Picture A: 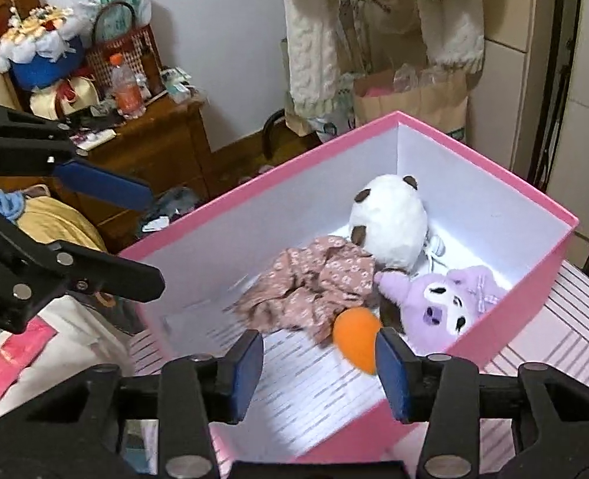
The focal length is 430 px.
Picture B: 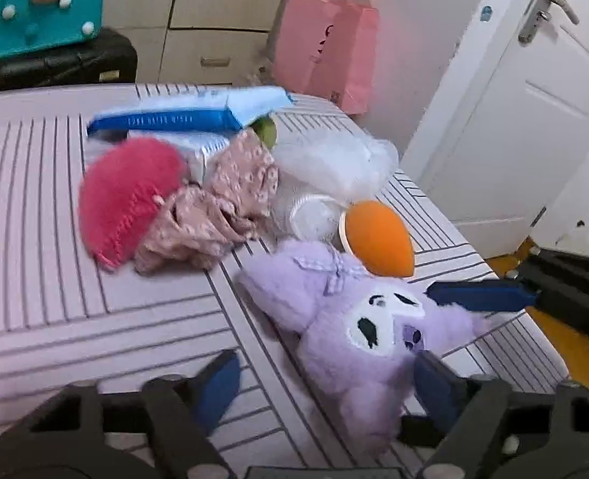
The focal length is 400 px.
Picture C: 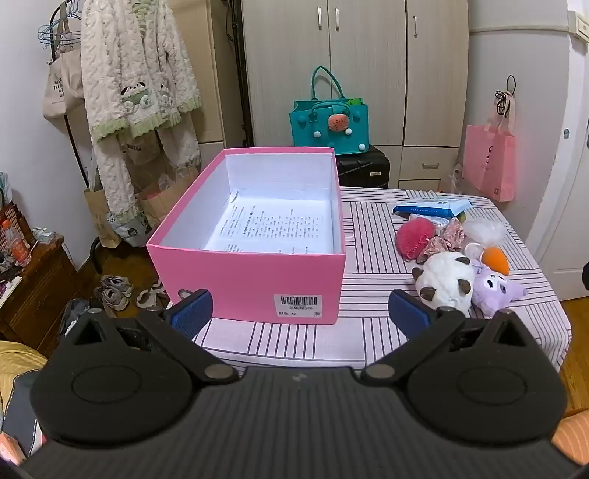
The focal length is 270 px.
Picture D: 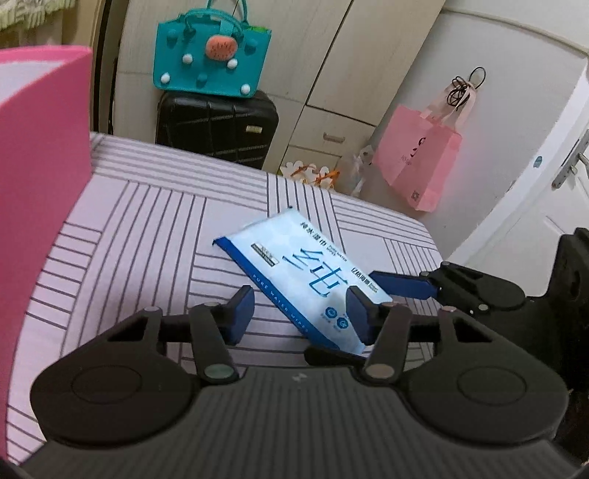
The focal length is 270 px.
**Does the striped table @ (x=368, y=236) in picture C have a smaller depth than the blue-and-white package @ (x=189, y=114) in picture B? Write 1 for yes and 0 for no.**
0

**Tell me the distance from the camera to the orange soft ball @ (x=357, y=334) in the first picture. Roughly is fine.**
approx. 13 inches

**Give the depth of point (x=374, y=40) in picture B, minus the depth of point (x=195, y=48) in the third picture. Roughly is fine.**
-8 inches

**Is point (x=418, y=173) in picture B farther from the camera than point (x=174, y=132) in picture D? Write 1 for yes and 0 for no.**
1

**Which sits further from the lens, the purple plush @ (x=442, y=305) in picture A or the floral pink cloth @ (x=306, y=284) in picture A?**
the floral pink cloth

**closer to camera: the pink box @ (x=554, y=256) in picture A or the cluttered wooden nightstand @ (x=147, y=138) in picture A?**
the pink box

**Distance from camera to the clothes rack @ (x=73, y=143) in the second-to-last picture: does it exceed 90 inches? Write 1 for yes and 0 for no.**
0

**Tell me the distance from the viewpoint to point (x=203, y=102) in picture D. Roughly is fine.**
approx. 26 inches

